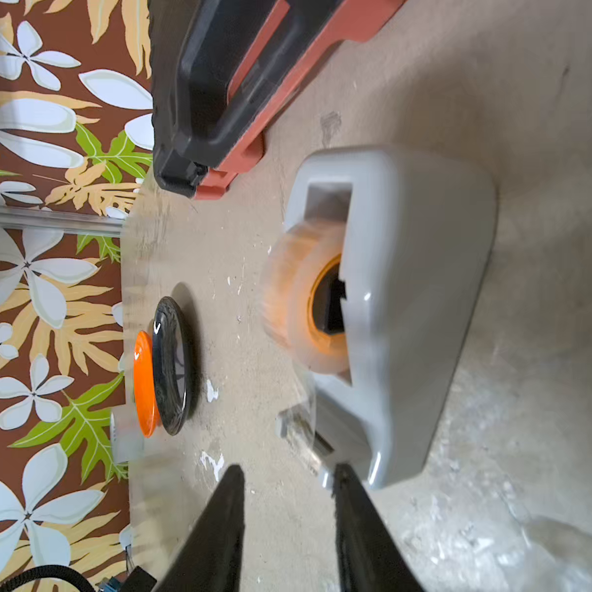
Q1. Looking through the gripper camera, what's the vertical distance between the gripper's aim line and the grey tape dispenser at (x=418, y=307)? [m]
A1. Jog 0.039 metres up.

Q2. how far away is the grey tape dispenser at (x=418, y=307) from the camera in this shot
[m]
A2. 0.103 metres, roughly.

Q3. Relative to the hand, does the grey tape dispenser at (x=418, y=307) fall on the left or right?
A3. Looks like right.

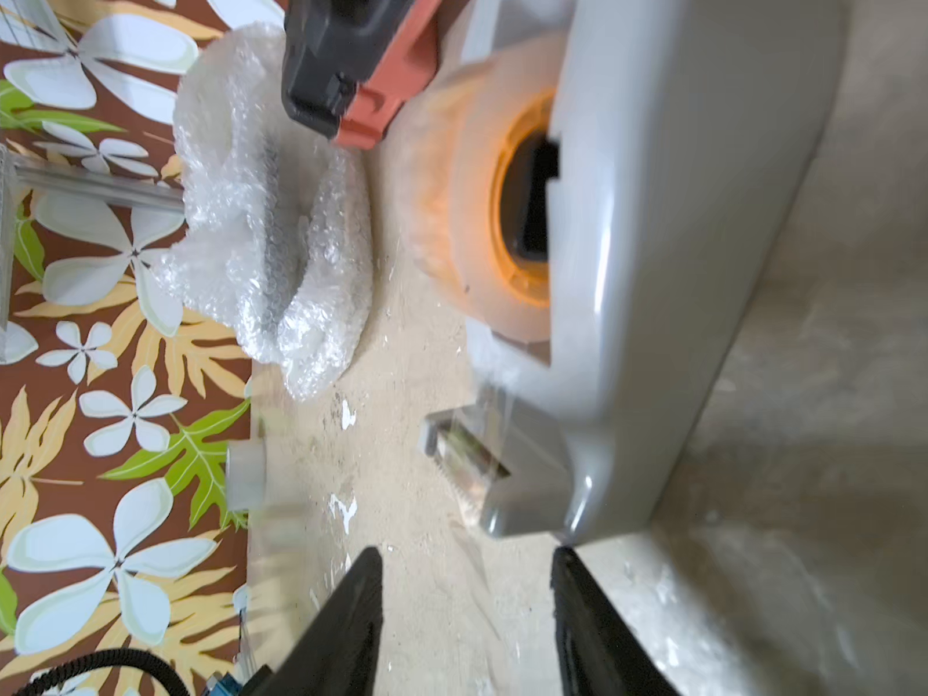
Q4. Looking through the gripper camera, what's the vertical distance between the gripper's aim line and the tape dispenser at (x=661, y=242)? [m]
A4. Jog 0.074 metres up.

Q5. how far away is the tape dispenser at (x=661, y=242) from the camera in this shot
[m]
A5. 0.064 metres, roughly.

Q6. Relative to the hand, does the tape dispenser at (x=661, y=242) fall on the left or right?
A6. Looks like right.

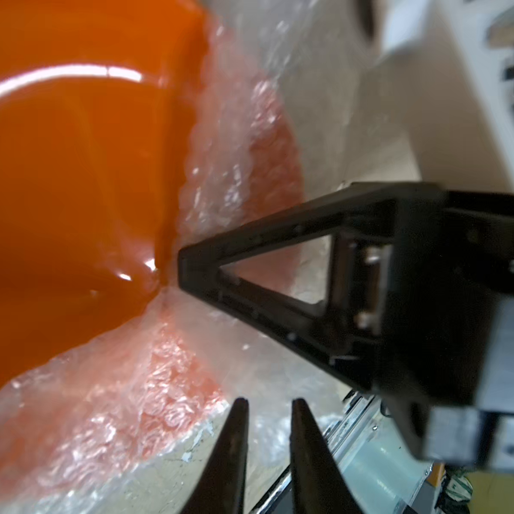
Q7. Looking through the gripper camera, what's the vertical distance between the gripper's aim line and the orange plate at (x=16, y=201)? [m]
A7. Jog 0.064 metres up.

Q8. how far away is the orange plate at (x=16, y=201) from the camera in this shot
[m]
A8. 0.081 metres, roughly.

Q9. Relative to the hand, does the orange plate at (x=16, y=201) fall on the left or right?
A9. Looks like left.

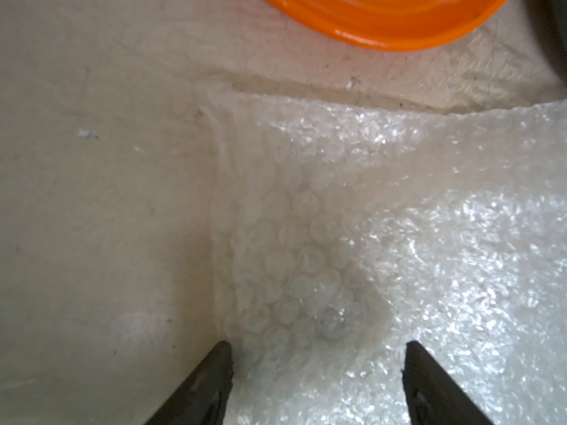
Q10. Looking through the gripper camera, what's the vertical distance between the gripper's aim line and the bubble wrap at (x=470, y=262)? [m]
A10. Jog 0.012 metres up.

Q11. how far away is the bubble wrap at (x=470, y=262) from the camera in this shot
[m]
A11. 0.123 metres, roughly.

Q12. Relative to the hand, does the bubble wrap at (x=470, y=262) fall on the left or right?
A12. Looks like right.

